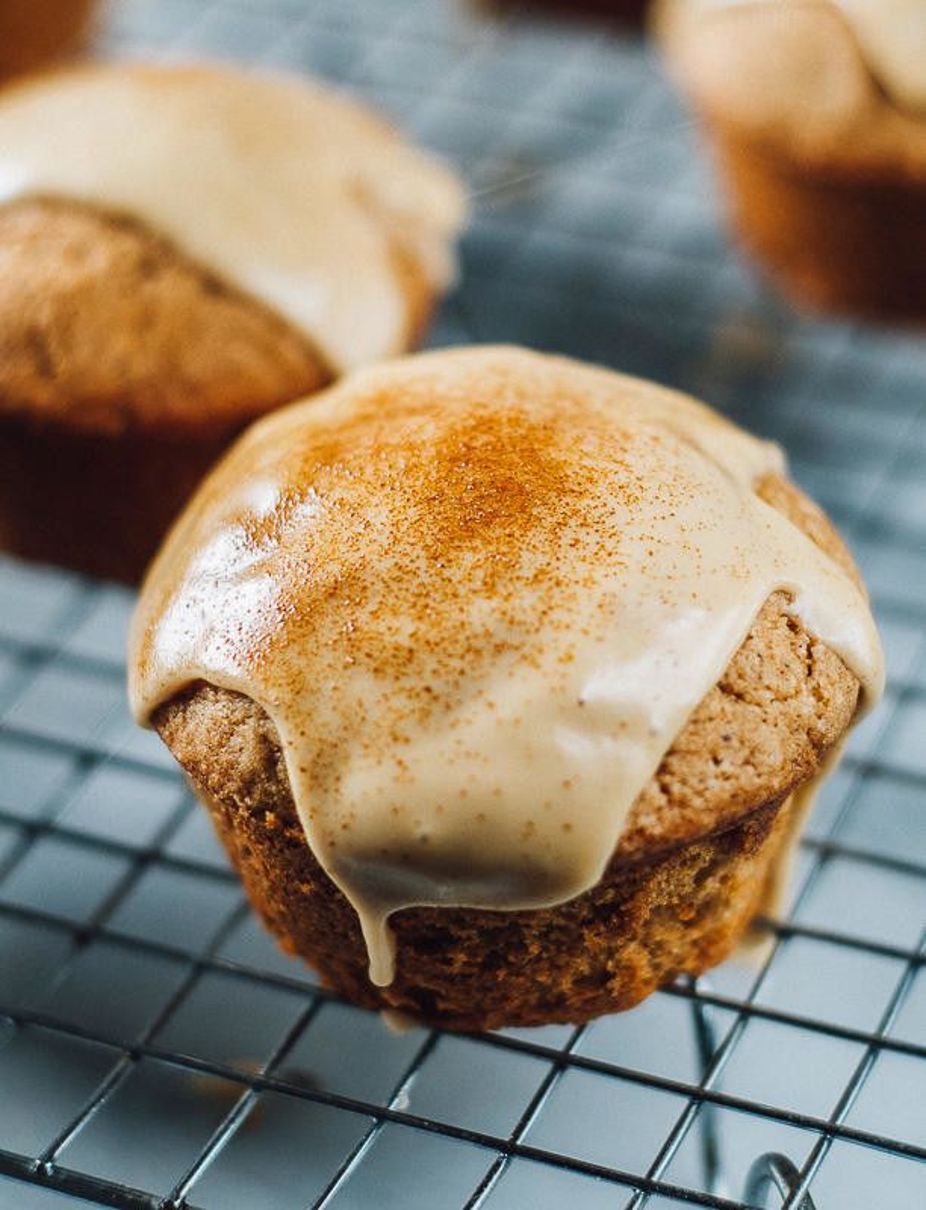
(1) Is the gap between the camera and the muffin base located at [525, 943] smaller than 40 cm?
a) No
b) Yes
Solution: b
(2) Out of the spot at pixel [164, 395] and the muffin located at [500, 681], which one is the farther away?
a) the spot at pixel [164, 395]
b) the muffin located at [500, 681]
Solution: a
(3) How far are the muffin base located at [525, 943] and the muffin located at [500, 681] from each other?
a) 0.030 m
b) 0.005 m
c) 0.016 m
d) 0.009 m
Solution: a
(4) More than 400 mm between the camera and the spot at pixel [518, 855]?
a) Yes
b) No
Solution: b
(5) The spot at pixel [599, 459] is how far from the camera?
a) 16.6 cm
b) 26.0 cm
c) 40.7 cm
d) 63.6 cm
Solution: b
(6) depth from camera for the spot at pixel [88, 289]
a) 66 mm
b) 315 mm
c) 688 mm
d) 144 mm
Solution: b
